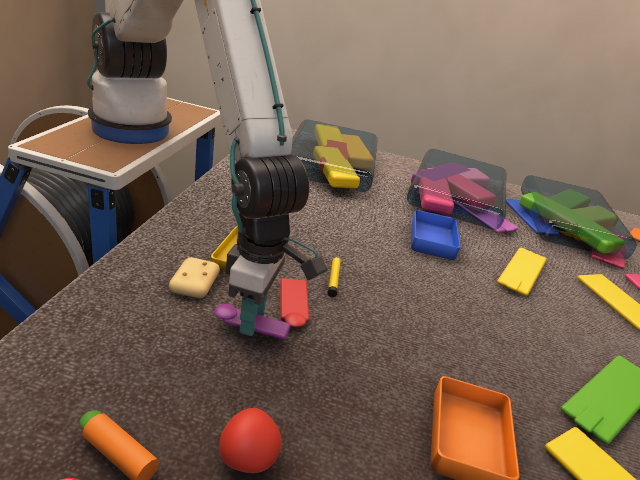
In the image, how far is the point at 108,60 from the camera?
1.01 m

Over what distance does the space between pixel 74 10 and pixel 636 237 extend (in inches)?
95.90

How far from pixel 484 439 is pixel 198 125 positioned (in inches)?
38.73

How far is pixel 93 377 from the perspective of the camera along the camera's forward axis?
2.141ft

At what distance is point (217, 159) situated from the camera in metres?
2.38

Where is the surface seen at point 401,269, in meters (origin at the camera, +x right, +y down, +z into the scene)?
(0.165, 0.060, 1.008)

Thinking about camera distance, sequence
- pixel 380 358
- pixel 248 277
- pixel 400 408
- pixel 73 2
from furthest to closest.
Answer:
pixel 73 2
pixel 380 358
pixel 400 408
pixel 248 277

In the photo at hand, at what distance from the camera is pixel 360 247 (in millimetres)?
1054

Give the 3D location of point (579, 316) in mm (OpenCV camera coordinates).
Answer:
(507, 149, 974)

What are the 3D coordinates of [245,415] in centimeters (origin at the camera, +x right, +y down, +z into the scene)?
(-8.4, 19.8, 56.2)

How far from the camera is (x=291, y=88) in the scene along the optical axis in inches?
84.07

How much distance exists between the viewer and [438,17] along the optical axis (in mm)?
1875

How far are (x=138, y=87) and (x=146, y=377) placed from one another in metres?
0.68

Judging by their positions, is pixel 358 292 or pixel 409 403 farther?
pixel 358 292

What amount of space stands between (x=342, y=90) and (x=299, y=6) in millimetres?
364

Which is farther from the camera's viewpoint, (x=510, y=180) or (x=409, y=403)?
(x=510, y=180)

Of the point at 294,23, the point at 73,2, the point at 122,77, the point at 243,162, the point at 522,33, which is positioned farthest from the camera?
the point at 73,2

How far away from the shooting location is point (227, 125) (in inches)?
25.61

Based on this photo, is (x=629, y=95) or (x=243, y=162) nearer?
(x=243, y=162)

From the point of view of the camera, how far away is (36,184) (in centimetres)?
128.6

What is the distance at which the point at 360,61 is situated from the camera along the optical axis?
2.02 m

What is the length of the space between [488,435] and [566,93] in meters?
1.63

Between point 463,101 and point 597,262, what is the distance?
1016mm
